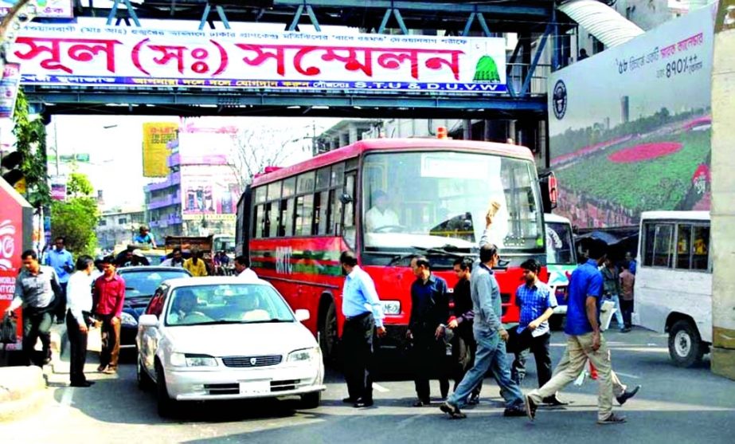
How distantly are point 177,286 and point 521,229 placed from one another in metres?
4.59

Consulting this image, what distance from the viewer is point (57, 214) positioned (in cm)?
4931

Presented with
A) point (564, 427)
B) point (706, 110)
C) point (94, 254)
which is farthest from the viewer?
point (94, 254)

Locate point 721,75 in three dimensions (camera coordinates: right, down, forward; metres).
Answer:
(2.08, -0.86, 5.46)

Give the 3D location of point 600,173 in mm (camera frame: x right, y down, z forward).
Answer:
(6657, -1391, 26609)

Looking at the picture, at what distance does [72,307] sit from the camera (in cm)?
1205

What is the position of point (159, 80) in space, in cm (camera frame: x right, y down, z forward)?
(-648, -440, 2898)

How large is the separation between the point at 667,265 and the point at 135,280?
917cm

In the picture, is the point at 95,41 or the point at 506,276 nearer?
the point at 506,276

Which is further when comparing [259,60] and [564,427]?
[259,60]

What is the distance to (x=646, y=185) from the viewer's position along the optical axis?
2367 cm

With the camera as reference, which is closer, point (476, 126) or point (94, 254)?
point (476, 126)

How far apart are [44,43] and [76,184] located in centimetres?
3003

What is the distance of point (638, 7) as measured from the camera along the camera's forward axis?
3058cm

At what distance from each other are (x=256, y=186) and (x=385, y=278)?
28.0 feet

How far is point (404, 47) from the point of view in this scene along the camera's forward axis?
30.2 meters

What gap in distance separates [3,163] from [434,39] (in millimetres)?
20496

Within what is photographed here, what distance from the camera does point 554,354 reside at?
15.4 m

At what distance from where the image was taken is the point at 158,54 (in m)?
29.0

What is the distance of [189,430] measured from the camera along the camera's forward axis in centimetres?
930

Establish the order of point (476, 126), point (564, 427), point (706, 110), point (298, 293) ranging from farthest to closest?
point (476, 126) → point (706, 110) → point (298, 293) → point (564, 427)

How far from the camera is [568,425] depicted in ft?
29.7

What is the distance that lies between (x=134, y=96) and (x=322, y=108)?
640 cm
